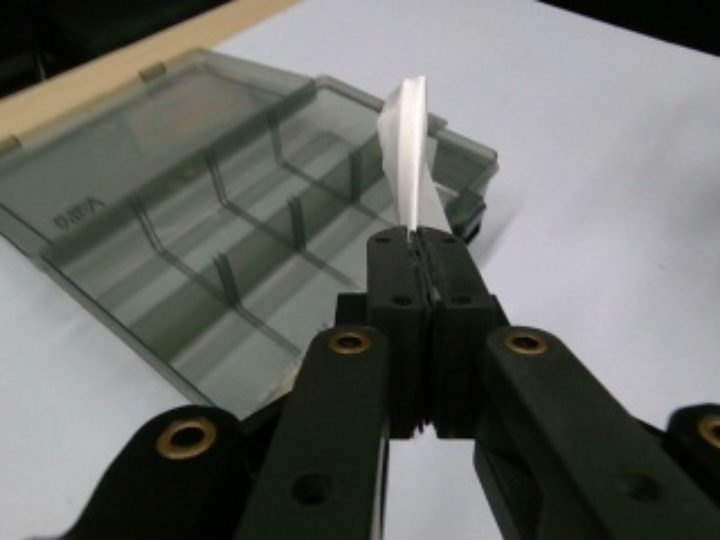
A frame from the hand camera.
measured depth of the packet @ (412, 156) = 0.12 meters
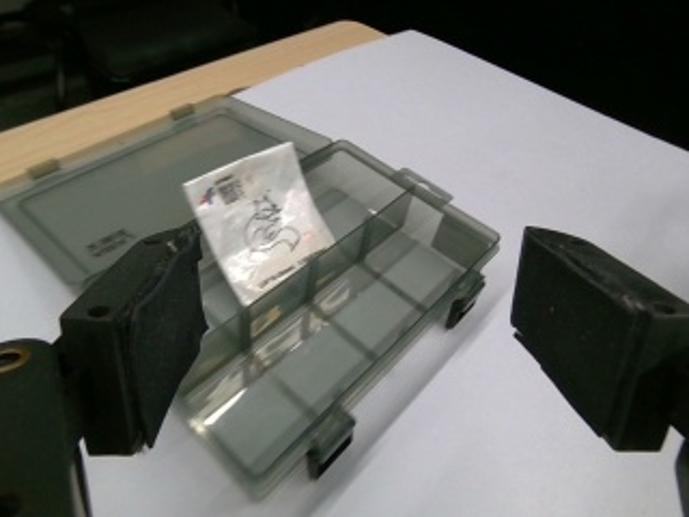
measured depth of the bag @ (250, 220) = 0.28 meters
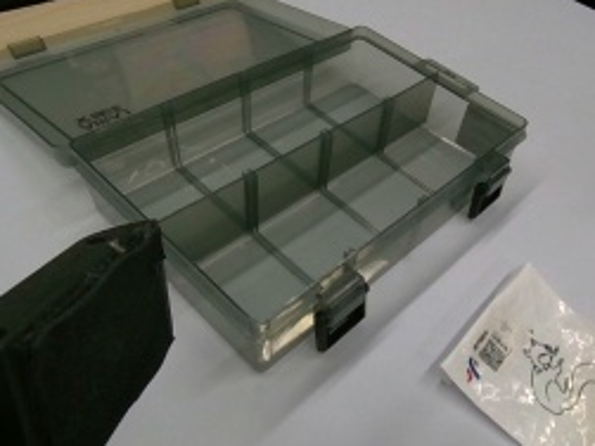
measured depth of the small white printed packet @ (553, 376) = 0.21 meters
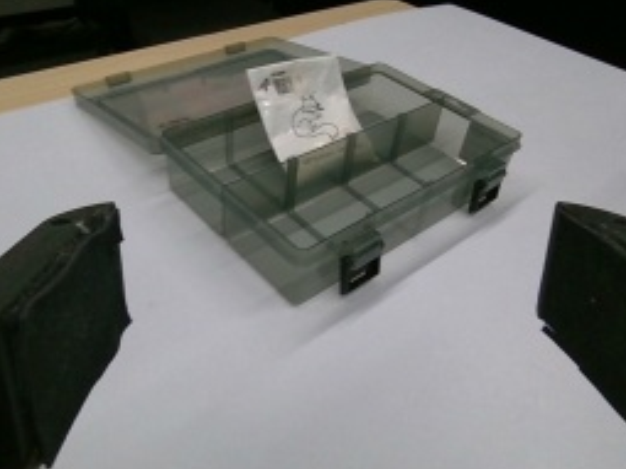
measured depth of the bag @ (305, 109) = 0.37 meters
